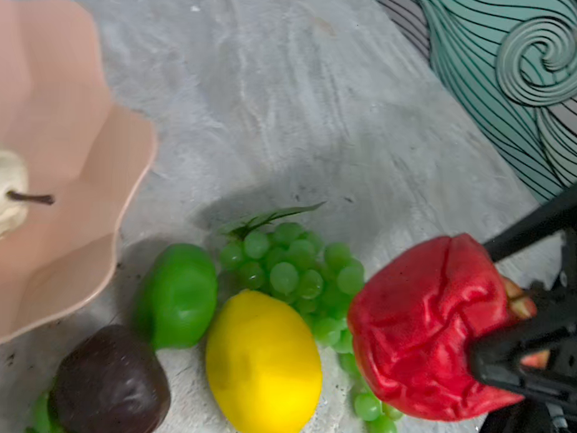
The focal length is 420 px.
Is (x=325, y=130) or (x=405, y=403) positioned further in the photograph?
(x=325, y=130)

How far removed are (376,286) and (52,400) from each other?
16.0cm

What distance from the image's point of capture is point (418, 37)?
70.2 cm

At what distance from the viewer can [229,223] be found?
1.093 ft

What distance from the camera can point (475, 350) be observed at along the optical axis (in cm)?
15.7

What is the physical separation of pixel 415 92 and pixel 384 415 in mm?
404

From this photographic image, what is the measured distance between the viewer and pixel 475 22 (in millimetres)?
652

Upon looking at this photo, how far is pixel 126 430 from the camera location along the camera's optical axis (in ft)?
0.610

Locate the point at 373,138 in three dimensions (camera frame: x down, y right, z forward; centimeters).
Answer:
(-7.9, 9.0, 48.5)

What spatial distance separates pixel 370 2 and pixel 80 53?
481 millimetres

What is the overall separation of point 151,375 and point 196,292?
55 millimetres

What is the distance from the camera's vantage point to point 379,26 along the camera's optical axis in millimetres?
614

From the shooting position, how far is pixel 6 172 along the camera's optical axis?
18.3 centimetres

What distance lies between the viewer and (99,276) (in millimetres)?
194

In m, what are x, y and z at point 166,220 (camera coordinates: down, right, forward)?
(0.004, -0.092, 0.305)

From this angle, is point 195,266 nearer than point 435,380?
No

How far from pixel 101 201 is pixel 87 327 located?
0.240 feet

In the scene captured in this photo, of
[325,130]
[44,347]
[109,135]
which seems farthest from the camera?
[325,130]

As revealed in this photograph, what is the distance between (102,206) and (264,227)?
0.130 metres

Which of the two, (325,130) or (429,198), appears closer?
(325,130)

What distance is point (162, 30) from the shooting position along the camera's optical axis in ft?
1.295

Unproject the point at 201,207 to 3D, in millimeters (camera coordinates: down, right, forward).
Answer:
(-6, -70, 326)

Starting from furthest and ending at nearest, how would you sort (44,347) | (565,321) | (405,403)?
(44,347) → (405,403) → (565,321)
